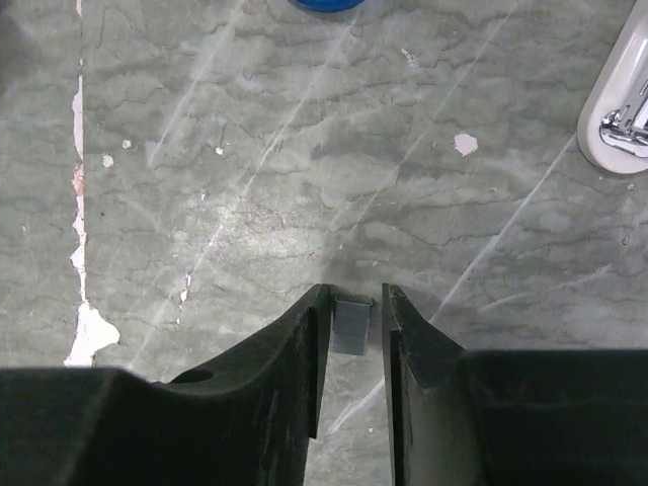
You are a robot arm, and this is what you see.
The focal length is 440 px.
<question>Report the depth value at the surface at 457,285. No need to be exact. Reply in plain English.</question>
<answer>The surface at 457,285 is at a depth of 15cm.</answer>
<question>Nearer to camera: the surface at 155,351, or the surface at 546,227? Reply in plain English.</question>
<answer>Of the surface at 155,351 and the surface at 546,227, the lower depth value goes to the surface at 546,227.</answer>
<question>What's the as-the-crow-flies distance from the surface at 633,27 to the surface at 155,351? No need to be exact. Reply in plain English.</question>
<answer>Between the surface at 633,27 and the surface at 155,351, the distance is 19cm.</answer>
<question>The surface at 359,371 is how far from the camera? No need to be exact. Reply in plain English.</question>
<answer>The depth of the surface at 359,371 is 16cm.</answer>
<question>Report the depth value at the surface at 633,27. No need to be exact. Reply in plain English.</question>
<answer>Seen from the camera, the surface at 633,27 lies at a depth of 11cm.</answer>
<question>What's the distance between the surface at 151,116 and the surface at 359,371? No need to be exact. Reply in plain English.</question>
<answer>distance from the surface at 151,116 to the surface at 359,371 is roughly 11cm</answer>
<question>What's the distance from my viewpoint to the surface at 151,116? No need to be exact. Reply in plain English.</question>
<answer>The camera's distance to the surface at 151,116 comes out to 14cm.</answer>
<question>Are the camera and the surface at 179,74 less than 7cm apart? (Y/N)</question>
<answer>N.</answer>
